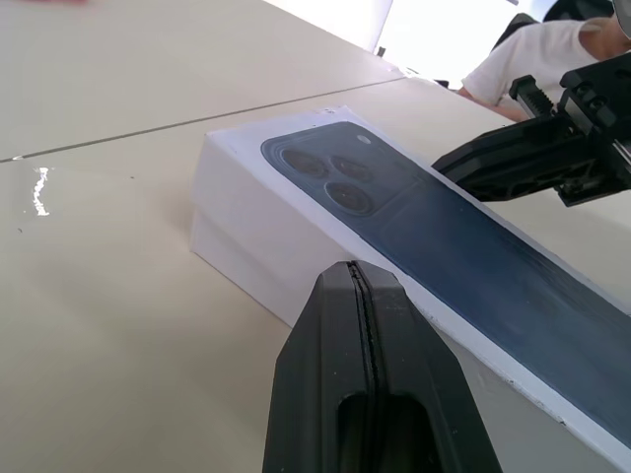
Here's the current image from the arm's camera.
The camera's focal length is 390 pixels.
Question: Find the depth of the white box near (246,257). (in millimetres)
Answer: 128 millimetres

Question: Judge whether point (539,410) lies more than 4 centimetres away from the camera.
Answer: Yes

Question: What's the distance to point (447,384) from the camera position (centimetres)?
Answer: 6.2 centimetres

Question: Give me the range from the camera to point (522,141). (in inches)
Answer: 6.5 inches

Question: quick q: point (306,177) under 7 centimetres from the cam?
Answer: No

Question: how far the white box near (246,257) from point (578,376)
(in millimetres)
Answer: 101 millimetres

